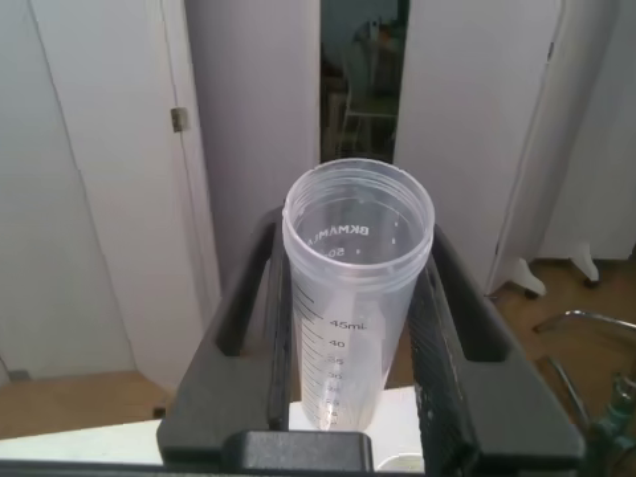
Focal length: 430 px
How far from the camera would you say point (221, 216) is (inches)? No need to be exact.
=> Roughly 45 inches
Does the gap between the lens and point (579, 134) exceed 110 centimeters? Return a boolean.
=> True
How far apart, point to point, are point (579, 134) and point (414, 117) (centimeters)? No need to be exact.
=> Roughly 74 centimeters
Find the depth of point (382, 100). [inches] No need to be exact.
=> Roughly 107 inches
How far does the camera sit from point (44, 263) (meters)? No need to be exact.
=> Roughly 1.16 meters
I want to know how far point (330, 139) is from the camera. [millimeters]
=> Roughly 2839 millimeters
